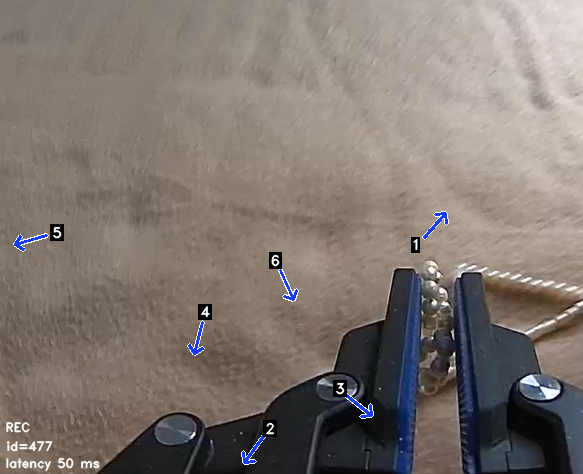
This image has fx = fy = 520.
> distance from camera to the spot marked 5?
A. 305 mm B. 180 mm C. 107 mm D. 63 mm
B
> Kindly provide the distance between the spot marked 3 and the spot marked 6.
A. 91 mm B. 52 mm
A
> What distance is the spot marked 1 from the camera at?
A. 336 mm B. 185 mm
B
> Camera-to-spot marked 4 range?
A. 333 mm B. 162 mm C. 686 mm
B
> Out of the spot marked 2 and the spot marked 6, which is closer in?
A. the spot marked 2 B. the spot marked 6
A
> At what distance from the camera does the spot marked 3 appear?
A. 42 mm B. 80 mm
B
